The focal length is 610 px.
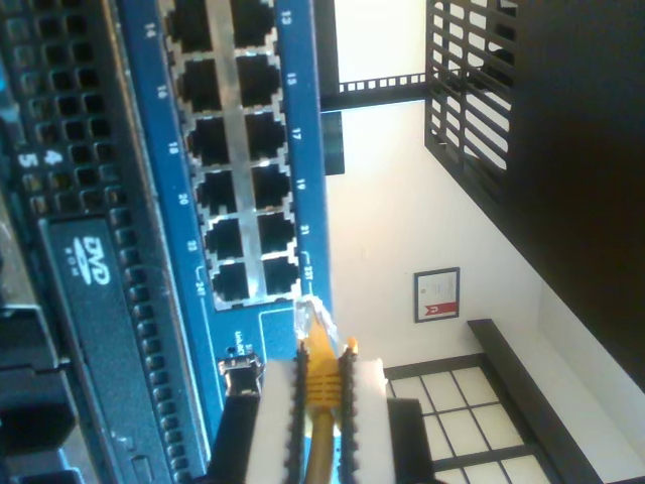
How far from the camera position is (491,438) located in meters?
3.39

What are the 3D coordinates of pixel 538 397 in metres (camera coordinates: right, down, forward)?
(1.177, 0.893, 3.488)

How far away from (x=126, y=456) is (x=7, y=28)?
12.1cm

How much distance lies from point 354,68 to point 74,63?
9.288 feet

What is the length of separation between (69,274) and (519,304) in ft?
13.49

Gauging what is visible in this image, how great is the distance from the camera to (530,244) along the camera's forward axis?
1.307ft

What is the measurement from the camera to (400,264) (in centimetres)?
368.6

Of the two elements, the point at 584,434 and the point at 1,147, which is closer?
the point at 1,147

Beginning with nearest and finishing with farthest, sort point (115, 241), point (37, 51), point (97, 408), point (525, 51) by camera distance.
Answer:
1. point (37, 51)
2. point (115, 241)
3. point (97, 408)
4. point (525, 51)

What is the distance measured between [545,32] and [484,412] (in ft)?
11.43

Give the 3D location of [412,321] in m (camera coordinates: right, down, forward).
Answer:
(0.530, 0.523, 3.937)

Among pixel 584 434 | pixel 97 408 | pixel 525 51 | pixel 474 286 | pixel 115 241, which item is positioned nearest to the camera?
pixel 115 241

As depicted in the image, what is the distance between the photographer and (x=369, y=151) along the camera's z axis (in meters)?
3.22

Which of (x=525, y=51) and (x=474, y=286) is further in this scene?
(x=474, y=286)

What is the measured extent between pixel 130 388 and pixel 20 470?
0.04m

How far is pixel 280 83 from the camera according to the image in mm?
153

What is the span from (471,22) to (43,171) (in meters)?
0.40

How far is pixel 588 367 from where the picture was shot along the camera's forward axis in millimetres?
3555

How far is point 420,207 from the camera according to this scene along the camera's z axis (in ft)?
11.37

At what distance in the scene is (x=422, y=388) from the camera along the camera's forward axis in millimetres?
3820

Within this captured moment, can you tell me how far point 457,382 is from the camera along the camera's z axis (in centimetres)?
381.5

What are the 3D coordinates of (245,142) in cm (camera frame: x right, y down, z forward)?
(-2.2, -2.5, 15.7)

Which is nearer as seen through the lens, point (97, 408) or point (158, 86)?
point (158, 86)
